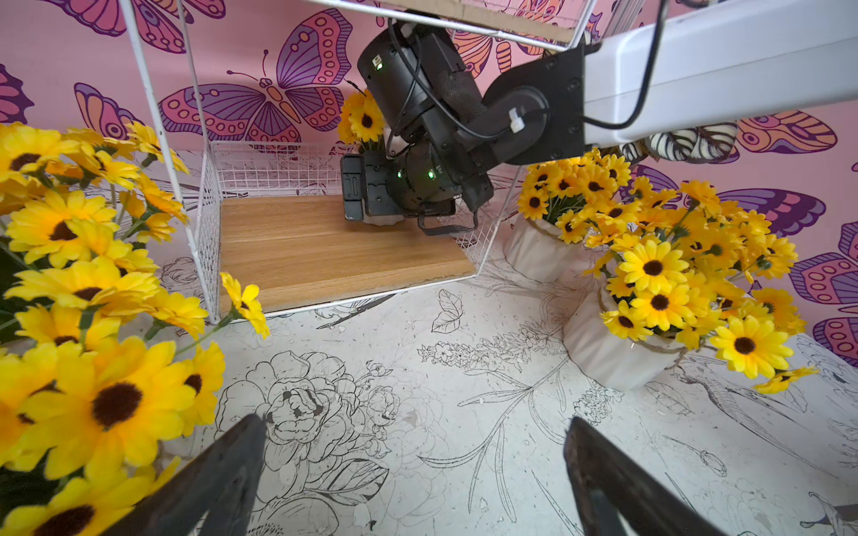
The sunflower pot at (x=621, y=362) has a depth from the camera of 28.6 cm.
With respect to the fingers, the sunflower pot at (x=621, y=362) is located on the right.
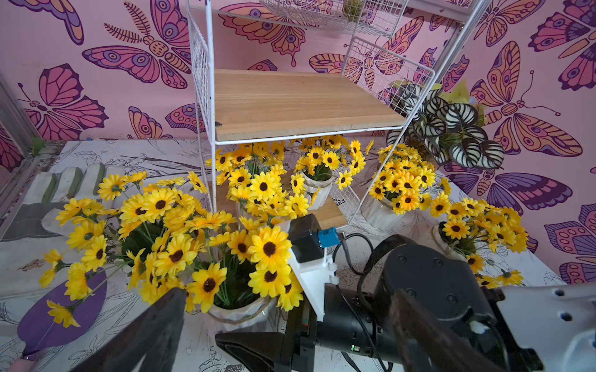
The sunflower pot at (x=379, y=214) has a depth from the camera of 48.2 cm.
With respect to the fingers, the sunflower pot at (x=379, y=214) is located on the right.
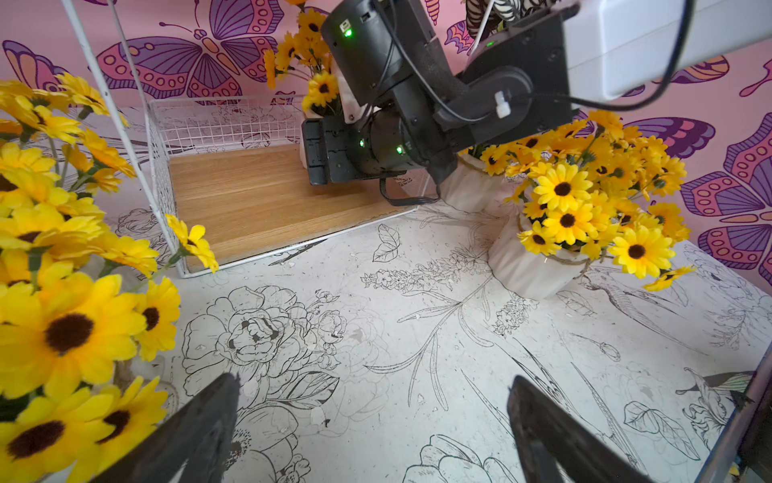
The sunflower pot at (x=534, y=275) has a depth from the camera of 30.1 cm.
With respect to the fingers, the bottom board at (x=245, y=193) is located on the left.
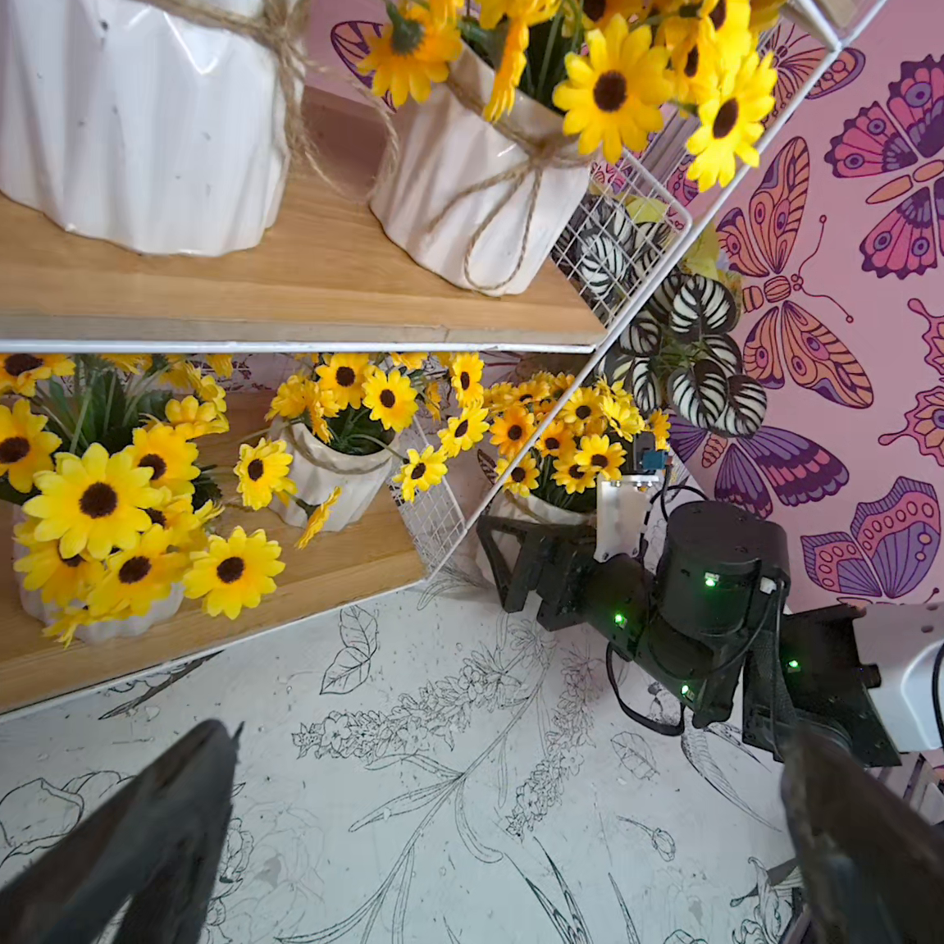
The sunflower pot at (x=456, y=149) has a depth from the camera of 21.5 cm.
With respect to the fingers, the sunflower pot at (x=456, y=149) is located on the left.
